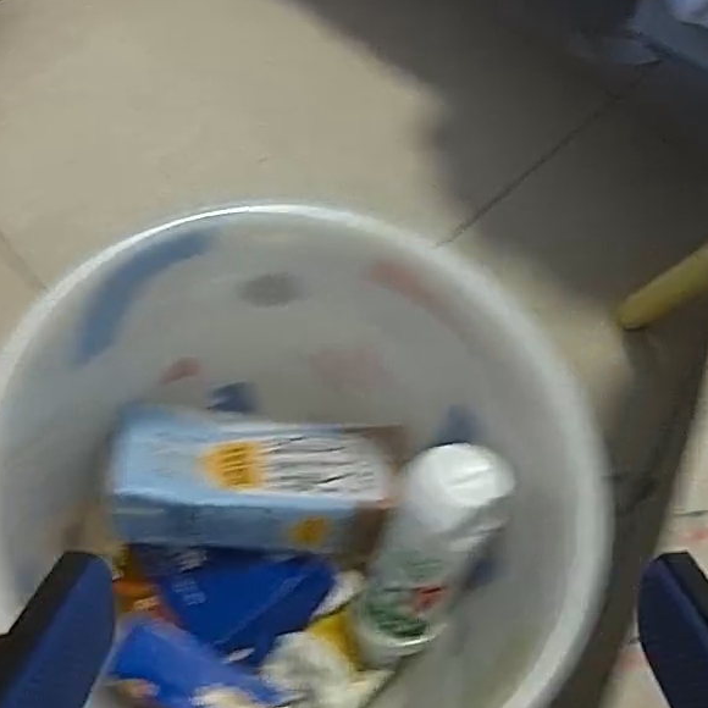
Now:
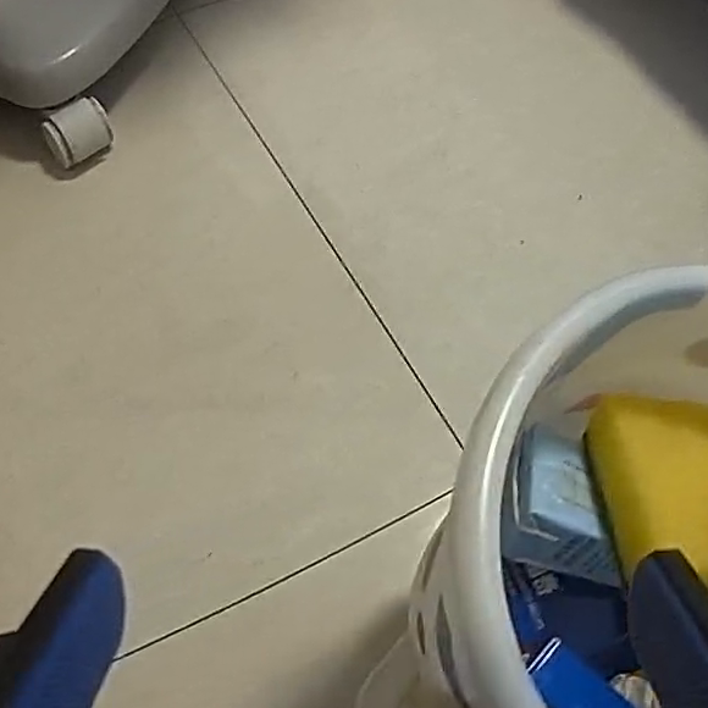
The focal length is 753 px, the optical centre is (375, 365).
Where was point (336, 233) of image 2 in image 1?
[26, 256]
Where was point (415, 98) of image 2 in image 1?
[91, 103]
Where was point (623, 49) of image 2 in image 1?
[300, 3]
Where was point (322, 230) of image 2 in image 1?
[13, 255]
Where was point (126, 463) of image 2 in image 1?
out of view
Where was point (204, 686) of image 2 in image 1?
out of view
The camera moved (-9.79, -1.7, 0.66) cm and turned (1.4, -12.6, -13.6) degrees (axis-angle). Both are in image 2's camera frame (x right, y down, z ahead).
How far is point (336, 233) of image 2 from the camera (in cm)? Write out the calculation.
In image 1: (26, 256)
Lens distortion: too large to triangulate
Depth by eye: about 60.9 cm
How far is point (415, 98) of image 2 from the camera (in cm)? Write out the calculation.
In image 1: (91, 103)
Lens distortion: too large to triangulate
Depth by eye: about 69.1 cm
